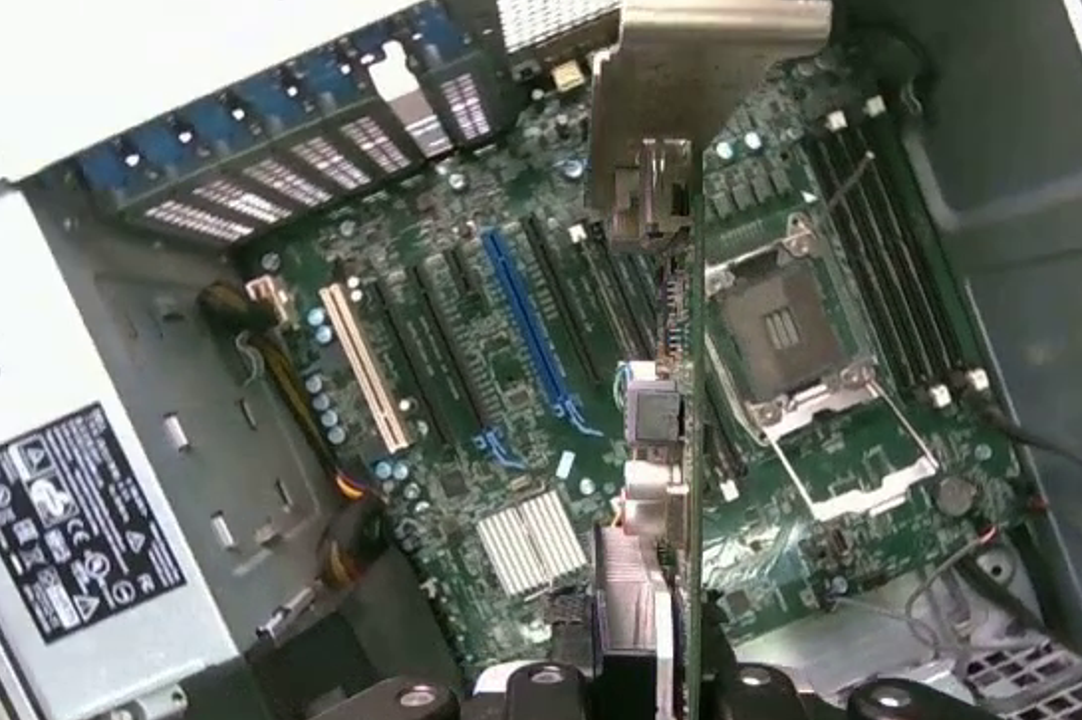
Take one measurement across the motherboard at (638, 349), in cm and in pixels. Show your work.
Actual size ≈ 29.1 cm
Edges: (530, 108), (764, 631)
Size in the image = sqrt((764 - 530)^2 + (631 - 108)^2) = 573 px
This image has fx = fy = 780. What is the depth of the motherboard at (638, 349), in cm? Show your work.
Distance = focal length * actual size / size in the image = 780 * 29.1 / 573 = 39.6 cm
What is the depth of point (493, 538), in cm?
39.0
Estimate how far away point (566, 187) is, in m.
0.388
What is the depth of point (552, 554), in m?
0.392
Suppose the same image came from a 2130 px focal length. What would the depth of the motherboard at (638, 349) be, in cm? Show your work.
Distance = focal length * actual size / size in the image = 2130 * 29.1 / 573 = 108.2 cm
